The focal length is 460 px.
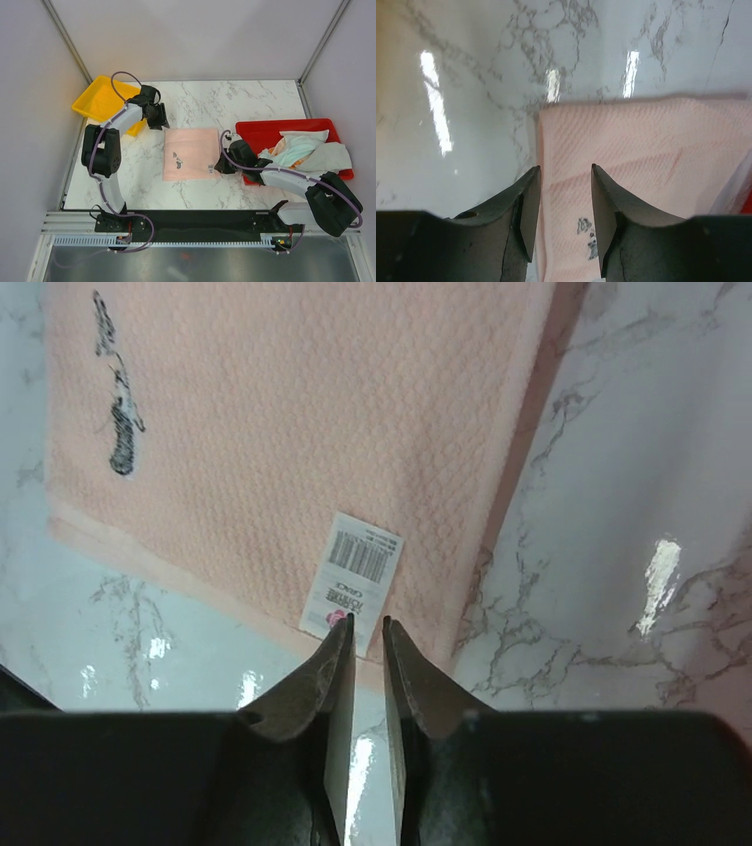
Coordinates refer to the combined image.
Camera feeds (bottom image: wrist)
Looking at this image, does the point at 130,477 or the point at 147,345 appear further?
the point at 130,477

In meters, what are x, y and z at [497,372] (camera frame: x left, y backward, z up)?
(-0.040, -0.148, 0.063)

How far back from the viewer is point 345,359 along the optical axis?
0.564 ft

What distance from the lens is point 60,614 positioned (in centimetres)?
28.9

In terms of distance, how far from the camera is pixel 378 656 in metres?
0.19

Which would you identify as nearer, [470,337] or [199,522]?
[470,337]

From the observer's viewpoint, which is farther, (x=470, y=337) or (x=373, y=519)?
(x=373, y=519)

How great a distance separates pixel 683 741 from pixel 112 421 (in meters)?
0.27

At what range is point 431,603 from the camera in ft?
0.57

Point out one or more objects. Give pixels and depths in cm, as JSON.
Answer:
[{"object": "white barcode label", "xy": [355, 577], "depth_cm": 18.5}]

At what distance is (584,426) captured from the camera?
0.14 m

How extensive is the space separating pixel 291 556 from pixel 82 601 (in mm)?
162

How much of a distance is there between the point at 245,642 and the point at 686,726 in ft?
0.67

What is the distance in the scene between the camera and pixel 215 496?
212 mm

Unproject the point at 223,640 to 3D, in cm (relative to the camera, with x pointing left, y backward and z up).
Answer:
(7.4, -22.5, -3.7)

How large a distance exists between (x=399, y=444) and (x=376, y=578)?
5.2 centimetres

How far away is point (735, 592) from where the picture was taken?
13.0 centimetres

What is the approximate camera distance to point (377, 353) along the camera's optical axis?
0.17 meters
